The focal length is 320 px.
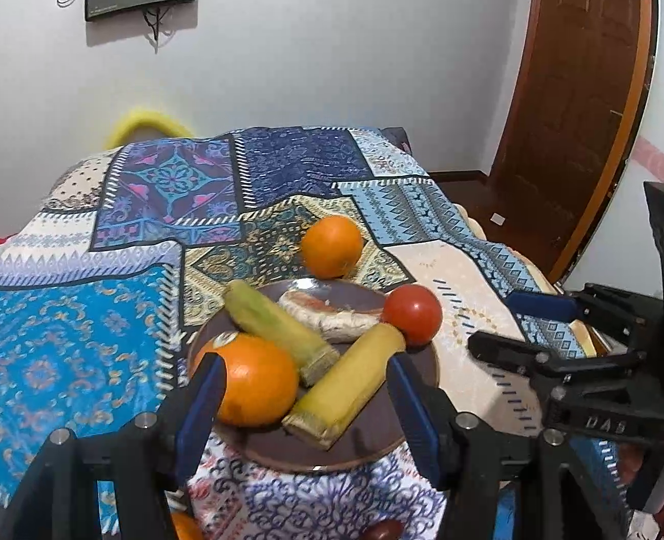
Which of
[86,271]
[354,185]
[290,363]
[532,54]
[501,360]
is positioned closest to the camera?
[501,360]

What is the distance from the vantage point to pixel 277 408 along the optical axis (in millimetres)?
165

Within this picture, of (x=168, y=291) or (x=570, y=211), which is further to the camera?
(x=570, y=211)

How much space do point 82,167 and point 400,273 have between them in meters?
0.48

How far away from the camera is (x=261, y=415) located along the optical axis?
16.0 cm

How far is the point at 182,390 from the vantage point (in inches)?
3.31

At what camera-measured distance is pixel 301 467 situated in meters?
0.16

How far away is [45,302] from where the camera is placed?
0.736 feet

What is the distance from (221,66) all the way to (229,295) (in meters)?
1.09

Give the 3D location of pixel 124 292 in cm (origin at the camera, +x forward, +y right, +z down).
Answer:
(26.7, -20.7, 2.1)

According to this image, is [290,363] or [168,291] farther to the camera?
[168,291]

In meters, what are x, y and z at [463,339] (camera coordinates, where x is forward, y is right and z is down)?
(0.279, 0.127, 0.065)

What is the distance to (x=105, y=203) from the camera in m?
0.33

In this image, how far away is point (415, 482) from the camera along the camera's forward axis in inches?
6.88

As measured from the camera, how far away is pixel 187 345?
0.789 feet

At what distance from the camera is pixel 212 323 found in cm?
25.0

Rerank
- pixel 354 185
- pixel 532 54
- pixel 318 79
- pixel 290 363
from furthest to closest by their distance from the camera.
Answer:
pixel 532 54
pixel 318 79
pixel 354 185
pixel 290 363

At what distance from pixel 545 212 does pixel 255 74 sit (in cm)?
179.0

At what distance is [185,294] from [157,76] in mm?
1037

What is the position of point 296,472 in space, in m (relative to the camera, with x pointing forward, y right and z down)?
(0.176, -0.021, 0.133)

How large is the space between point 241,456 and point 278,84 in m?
1.28

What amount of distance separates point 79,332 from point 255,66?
1.16m

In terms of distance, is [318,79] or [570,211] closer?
[318,79]
